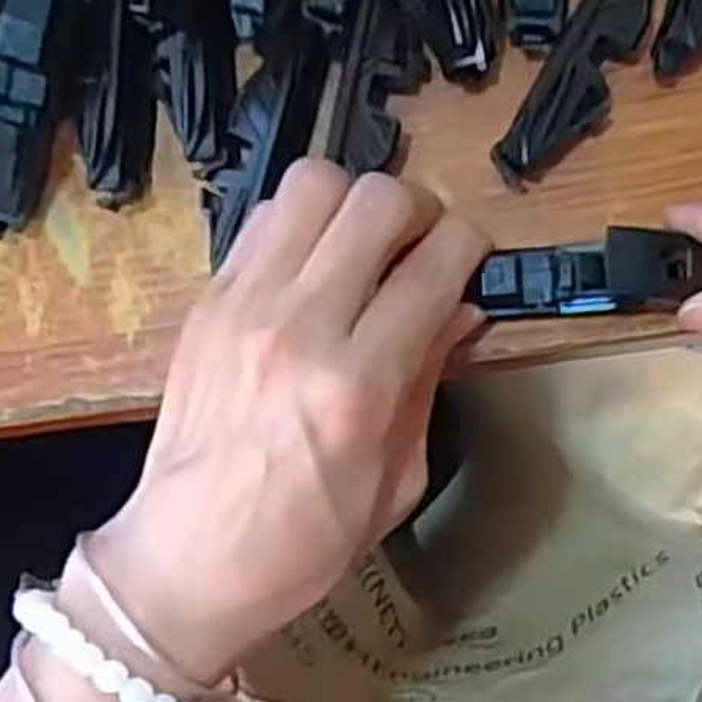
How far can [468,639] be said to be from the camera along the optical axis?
56.7 centimetres

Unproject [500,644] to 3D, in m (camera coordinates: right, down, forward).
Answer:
(0.081, 0.160, 0.542)

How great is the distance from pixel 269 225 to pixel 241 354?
0.111 ft

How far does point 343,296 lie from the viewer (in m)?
0.25

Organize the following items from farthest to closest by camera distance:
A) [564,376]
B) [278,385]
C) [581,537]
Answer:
[581,537], [564,376], [278,385]

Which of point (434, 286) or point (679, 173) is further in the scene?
point (679, 173)

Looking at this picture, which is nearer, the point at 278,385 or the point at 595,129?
the point at 278,385

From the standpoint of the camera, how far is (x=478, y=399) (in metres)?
0.68

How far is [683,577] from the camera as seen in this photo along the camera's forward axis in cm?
46.9

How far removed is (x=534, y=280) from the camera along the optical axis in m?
0.29

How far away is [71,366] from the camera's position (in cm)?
31.0

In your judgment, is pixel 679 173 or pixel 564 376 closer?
pixel 679 173

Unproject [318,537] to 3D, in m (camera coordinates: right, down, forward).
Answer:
(-0.008, 0.045, 0.247)

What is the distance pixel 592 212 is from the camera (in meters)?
0.30

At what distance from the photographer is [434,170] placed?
307 millimetres

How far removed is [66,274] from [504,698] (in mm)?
296

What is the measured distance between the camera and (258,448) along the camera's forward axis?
243 mm

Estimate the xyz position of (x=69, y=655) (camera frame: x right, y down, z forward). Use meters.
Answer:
(-0.068, 0.074, 0.252)

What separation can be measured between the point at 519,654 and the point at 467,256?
1.042 feet

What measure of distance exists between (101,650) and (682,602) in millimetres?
295

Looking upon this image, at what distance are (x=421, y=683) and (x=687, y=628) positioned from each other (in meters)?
0.14

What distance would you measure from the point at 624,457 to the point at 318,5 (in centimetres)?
25.8

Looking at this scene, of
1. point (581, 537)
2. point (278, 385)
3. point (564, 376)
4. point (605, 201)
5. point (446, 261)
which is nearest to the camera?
point (278, 385)
